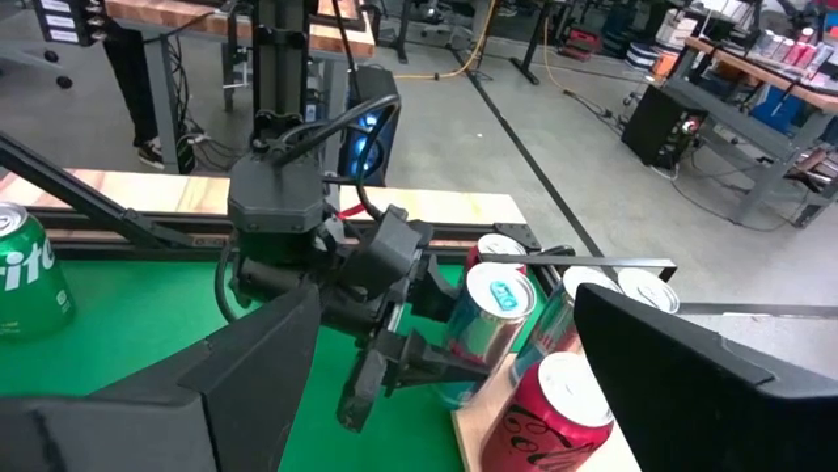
Is the red can at <492, 243> beyond where the jaws end up after a 200 mm advance along their pointing direction? True or false?
Answer: True
How far to the left or right of where the gripper is pointing is the green-labelled can at <36, 300>?
Answer: About 353 mm left, I think.
